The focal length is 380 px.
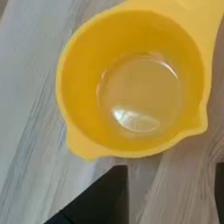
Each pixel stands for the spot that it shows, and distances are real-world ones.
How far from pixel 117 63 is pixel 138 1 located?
44mm

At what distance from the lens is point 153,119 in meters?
0.223

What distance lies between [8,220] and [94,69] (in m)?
0.108

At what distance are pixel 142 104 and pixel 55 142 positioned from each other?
0.059m

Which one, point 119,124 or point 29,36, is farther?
point 29,36

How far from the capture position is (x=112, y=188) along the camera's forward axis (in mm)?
86

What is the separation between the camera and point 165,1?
0.188 meters

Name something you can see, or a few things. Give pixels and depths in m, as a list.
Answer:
- yellow cup (133, 87): 0.227 m

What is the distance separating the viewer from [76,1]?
248 mm

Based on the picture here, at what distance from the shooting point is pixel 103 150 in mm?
180

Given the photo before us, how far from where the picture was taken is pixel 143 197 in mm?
220

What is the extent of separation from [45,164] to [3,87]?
5.8 cm

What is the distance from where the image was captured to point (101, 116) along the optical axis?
22.1cm

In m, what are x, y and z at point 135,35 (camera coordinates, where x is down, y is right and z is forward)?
(-0.042, 0.013, 0.206)

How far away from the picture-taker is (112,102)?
0.749 ft

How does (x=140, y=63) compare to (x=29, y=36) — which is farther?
(x=29, y=36)

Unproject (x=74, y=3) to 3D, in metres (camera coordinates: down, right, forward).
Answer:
(-0.070, -0.024, 0.248)
